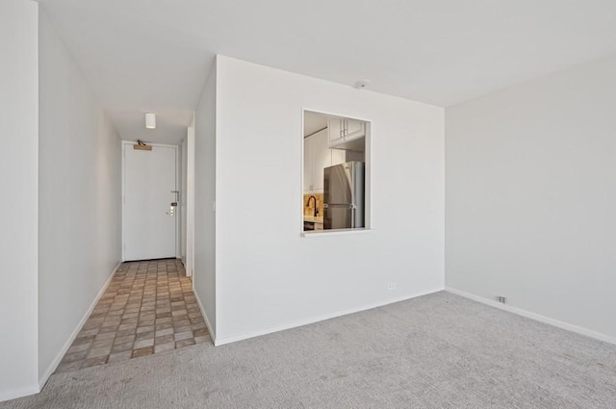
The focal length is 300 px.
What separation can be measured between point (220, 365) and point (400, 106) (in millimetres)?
3226

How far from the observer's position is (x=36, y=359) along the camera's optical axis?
1781 millimetres

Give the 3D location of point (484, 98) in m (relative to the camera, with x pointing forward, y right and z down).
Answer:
(3.45, 2.05, -1.23)

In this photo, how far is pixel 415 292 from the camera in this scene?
3.67m

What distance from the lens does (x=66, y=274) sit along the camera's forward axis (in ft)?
7.64

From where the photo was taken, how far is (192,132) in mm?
4520

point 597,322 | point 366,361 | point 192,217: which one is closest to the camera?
point 366,361

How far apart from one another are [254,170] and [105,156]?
2568mm

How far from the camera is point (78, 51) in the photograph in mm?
2395

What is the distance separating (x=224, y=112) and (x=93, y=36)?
104 centimetres

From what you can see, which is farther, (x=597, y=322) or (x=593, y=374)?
(x=597, y=322)

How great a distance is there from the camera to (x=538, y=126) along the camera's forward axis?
9.78 ft

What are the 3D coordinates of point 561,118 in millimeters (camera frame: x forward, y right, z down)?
(2809, 2401, -811)

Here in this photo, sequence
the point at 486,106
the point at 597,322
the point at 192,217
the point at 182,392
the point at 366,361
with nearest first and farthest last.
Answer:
1. the point at 182,392
2. the point at 366,361
3. the point at 597,322
4. the point at 486,106
5. the point at 192,217

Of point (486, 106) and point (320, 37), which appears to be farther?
point (486, 106)

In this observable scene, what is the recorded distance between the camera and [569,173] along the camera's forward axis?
2762mm

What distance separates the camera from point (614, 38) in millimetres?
2264

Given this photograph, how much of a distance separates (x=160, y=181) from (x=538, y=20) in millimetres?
6098

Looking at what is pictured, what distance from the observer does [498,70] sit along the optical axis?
9.20 ft

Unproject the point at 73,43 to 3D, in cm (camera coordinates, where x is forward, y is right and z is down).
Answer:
(227, -180, -123)

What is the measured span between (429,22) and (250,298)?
2.54m

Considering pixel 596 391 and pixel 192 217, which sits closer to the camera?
pixel 596 391

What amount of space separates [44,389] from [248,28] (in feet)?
8.88
